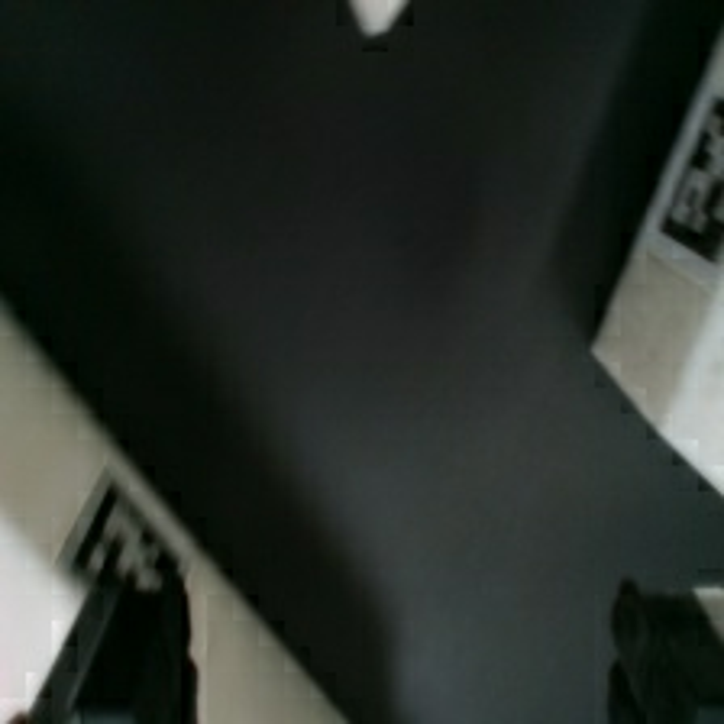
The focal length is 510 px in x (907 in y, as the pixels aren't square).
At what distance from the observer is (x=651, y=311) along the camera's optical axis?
0.397 ft

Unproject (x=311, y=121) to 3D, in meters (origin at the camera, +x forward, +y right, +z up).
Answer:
(0.119, -0.013, 0.031)

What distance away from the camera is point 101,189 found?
0.119m

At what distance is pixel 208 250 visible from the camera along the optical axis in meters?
0.123

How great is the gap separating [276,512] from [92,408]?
0.157 feet

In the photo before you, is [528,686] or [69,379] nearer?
[69,379]

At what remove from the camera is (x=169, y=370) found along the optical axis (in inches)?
5.03

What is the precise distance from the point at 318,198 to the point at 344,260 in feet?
0.034

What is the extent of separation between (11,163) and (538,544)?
0.471 ft

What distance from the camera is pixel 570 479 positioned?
0.142 meters

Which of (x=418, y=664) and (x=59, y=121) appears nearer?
(x=59, y=121)

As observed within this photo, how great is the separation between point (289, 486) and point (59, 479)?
5.2 centimetres

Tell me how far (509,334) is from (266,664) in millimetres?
80

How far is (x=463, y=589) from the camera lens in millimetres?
146

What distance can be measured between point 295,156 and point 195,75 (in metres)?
0.024

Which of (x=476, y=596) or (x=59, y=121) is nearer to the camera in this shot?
(x=59, y=121)

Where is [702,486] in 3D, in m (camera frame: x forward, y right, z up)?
(0.146, 0.096, -0.021)

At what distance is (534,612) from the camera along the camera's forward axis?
0.149 m

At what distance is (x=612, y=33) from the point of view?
0.397 ft

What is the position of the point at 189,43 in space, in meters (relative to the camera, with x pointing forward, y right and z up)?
(0.114, -0.040, 0.039)

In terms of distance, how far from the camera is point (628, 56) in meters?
0.122
